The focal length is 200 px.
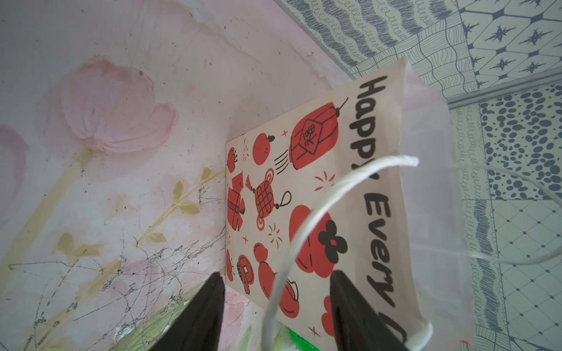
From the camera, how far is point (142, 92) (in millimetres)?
256

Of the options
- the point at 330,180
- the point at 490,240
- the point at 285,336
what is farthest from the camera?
the point at 490,240

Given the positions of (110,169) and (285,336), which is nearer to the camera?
(110,169)

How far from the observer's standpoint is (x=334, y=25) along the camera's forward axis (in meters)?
0.513

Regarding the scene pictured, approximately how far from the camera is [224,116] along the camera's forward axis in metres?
0.328

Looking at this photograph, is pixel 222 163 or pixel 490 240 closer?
pixel 222 163

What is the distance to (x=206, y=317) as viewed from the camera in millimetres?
72

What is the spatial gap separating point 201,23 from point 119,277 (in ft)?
1.165

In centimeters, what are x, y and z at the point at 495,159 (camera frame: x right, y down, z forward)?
(71.0, -3.4, 63.9)

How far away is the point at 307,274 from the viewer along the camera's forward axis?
17.0cm

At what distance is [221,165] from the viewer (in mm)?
317

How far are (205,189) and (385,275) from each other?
0.253m

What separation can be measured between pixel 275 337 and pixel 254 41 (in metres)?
0.521

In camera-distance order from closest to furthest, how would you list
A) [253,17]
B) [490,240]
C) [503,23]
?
[253,17]
[503,23]
[490,240]

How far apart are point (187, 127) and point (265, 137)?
0.136 m

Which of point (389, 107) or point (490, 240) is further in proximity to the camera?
point (490, 240)

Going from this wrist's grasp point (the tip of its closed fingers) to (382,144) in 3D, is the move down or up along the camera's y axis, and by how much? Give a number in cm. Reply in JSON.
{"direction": "up", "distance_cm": 6.5}

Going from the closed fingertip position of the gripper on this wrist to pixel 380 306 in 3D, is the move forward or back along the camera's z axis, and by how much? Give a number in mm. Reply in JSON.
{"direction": "forward", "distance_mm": 22}

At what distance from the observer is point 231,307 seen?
30.7cm

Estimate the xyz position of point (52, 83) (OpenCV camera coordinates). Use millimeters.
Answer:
(-234, -85, 204)

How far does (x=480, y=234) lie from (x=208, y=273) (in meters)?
0.825

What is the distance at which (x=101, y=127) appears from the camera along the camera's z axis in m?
0.226

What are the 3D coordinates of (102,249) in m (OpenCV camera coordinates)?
(-0.193, 0.081, 0.217)

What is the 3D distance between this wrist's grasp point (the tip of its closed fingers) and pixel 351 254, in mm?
67

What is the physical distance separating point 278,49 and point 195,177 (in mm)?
316

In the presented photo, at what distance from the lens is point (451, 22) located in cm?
47.6

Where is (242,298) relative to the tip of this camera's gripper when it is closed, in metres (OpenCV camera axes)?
(-0.056, 0.144, 0.224)
